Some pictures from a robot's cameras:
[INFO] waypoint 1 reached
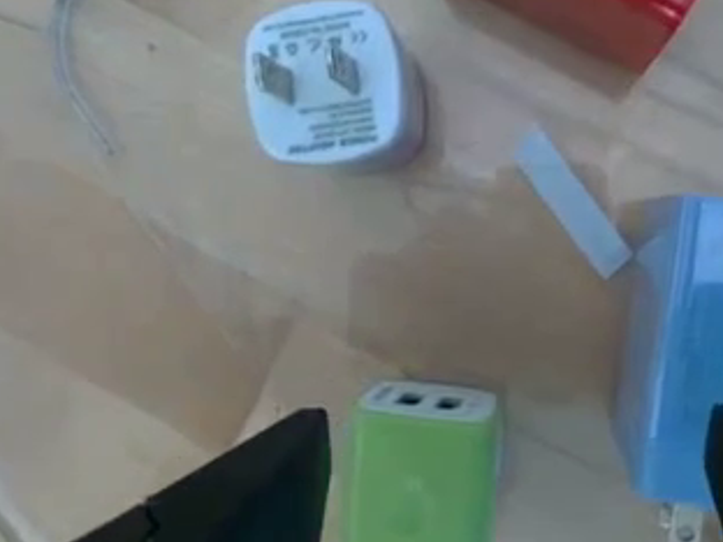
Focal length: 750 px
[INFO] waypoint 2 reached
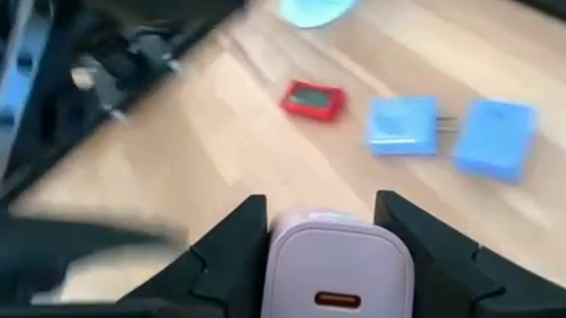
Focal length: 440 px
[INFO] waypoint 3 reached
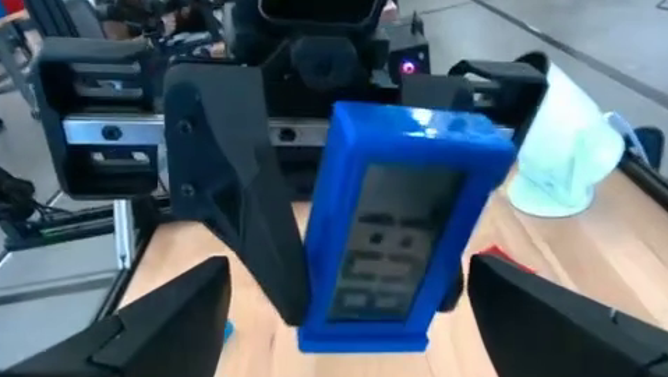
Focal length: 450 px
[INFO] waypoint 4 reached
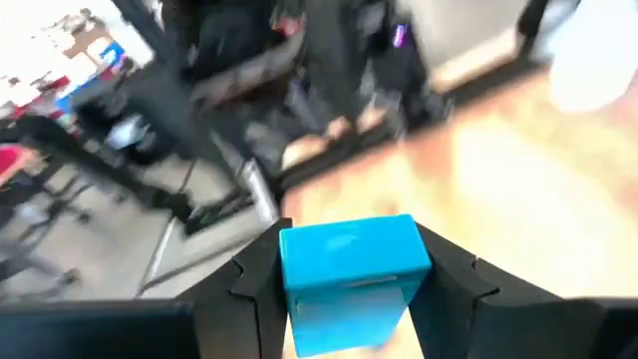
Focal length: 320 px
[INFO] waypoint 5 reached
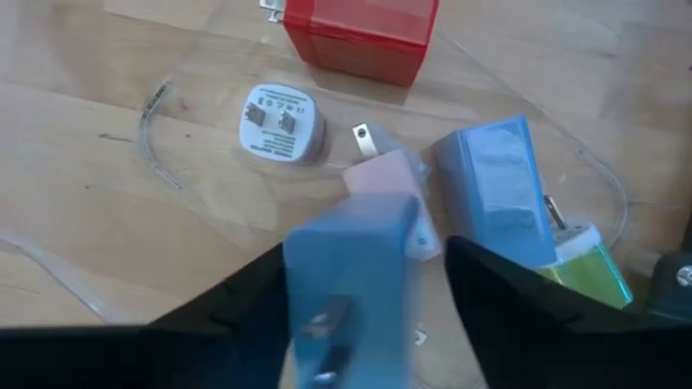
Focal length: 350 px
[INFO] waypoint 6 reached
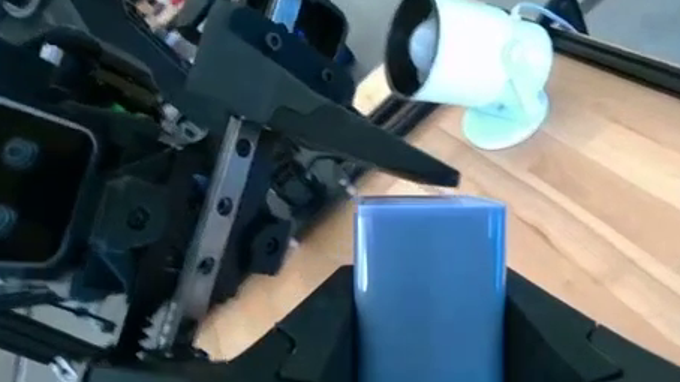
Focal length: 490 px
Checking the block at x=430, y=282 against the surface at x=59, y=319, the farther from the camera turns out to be the surface at x=59, y=319.
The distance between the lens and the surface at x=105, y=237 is 0.148 metres.
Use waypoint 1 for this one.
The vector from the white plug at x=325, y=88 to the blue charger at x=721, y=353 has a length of 0.087 metres.
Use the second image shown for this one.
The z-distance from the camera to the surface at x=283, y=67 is 0.516 metres.
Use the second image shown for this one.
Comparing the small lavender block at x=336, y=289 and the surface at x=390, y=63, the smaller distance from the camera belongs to the small lavender block at x=336, y=289.
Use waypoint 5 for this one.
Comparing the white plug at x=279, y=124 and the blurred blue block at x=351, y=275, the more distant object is the white plug.
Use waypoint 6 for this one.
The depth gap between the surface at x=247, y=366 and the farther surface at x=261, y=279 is 0.610 metres.
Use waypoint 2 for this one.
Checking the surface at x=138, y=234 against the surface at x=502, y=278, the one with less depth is the surface at x=502, y=278.
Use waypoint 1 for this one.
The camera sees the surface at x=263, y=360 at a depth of 0.197 metres.
